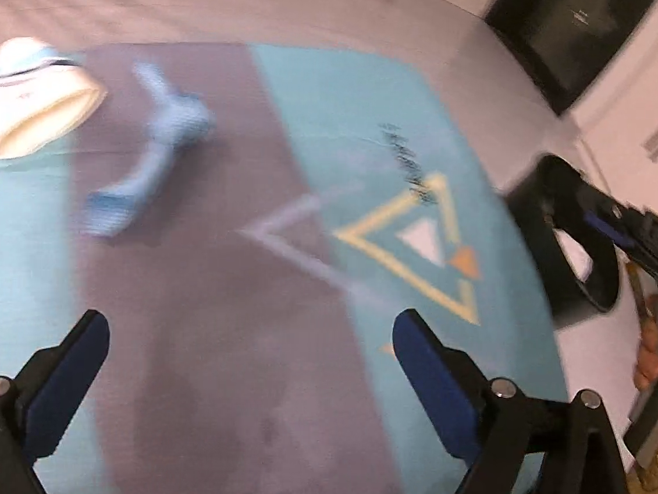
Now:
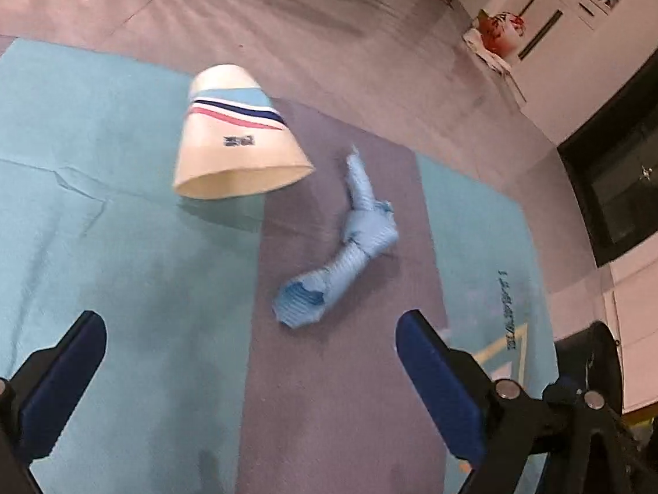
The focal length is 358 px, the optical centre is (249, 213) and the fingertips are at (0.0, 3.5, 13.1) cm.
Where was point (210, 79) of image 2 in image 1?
[2, 57]
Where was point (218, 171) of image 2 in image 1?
[13, 127]
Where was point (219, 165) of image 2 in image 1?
[13, 121]
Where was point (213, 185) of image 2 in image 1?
[18, 140]
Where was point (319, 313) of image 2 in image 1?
[131, 215]
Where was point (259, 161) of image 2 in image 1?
[46, 104]
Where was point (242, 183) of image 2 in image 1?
[40, 128]
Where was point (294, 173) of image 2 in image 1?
[83, 101]
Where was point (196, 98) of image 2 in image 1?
out of view
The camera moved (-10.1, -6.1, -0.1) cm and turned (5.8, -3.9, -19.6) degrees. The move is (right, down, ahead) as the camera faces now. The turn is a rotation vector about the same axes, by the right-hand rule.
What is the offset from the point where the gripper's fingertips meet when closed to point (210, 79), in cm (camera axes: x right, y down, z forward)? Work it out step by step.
In image 1: (2, 57)
Lens distortion: too large to triangulate
Depth by eye ≈ 24.0 cm
Right of the camera ≈ -2.7 cm
Down from the camera ≈ -9.5 cm
From the fingertips = (right, down, depth) − fingertips = (-2.7, -9.5, 24.0) − (0.0, 3.5, 13.1) = (-2.7, -13.0, 10.9) cm
Between the fingers? no
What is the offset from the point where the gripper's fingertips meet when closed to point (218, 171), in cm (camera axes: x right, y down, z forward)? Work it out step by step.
In image 1: (13, 127)
Lens distortion: too large to triangulate
Depth by eye ≈ 21.4 cm
Right of the camera = (x − centre x) × depth ÷ focal length = (218 − 249) × 21.4 ÷ 358 = -1.9 cm
Down from the camera = (y − centre y) × depth ÷ focal length = (171 − 213) × 21.4 ÷ 358 = -2.5 cm
From the fingertips = (right, down, depth) − fingertips = (-1.9, -2.5, 21.4) − (0.0, 3.5, 13.1) = (-1.9, -6.0, 8.3) cm
Between the fingers? no
